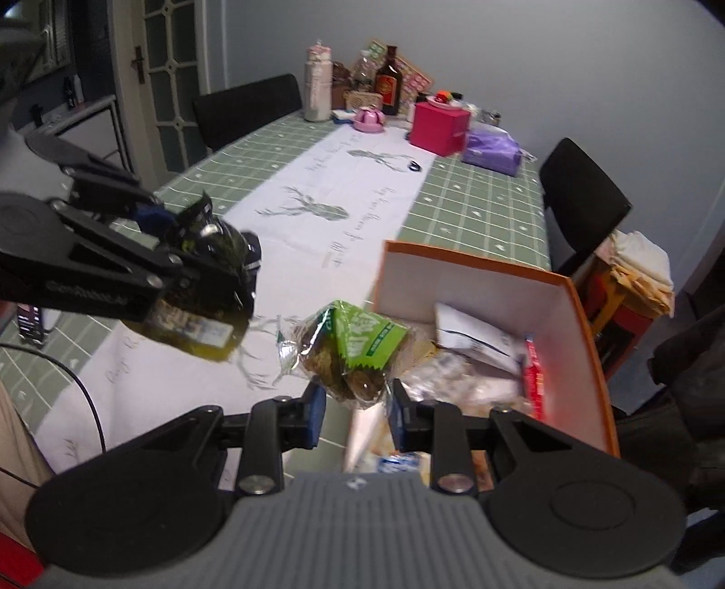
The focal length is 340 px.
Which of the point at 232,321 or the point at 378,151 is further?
the point at 378,151

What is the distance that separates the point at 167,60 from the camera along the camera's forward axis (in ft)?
4.005

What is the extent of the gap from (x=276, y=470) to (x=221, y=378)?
12.43 inches

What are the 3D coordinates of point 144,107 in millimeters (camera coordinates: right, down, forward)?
(-1292, -1199, 1479)

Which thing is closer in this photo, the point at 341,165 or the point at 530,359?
the point at 530,359

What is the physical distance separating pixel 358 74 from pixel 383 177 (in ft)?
1.968

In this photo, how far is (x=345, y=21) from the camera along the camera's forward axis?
849 mm

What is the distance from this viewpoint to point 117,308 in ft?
0.335

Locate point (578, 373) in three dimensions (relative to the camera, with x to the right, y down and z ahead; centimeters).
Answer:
(21.2, 6.4, 27.3)

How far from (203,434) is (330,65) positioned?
3.365 feet

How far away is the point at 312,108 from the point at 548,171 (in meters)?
0.708

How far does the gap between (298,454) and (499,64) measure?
1130 millimetres

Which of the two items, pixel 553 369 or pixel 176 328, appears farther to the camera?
pixel 553 369

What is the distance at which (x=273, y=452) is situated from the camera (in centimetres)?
6.8

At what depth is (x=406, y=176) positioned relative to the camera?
68.9cm

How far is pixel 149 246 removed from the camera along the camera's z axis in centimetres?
48.6

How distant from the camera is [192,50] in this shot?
115.6cm

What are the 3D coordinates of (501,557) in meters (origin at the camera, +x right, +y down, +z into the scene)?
(0.021, 0.037, 0.036)

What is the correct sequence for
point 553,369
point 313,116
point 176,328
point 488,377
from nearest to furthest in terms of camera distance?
point 176,328 < point 553,369 < point 488,377 < point 313,116

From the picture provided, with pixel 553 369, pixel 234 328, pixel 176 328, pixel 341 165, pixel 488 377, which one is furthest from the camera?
pixel 341 165

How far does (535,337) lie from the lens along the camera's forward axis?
0.387 meters

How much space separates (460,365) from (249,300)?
0.222 m

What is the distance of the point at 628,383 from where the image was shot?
3.814 ft
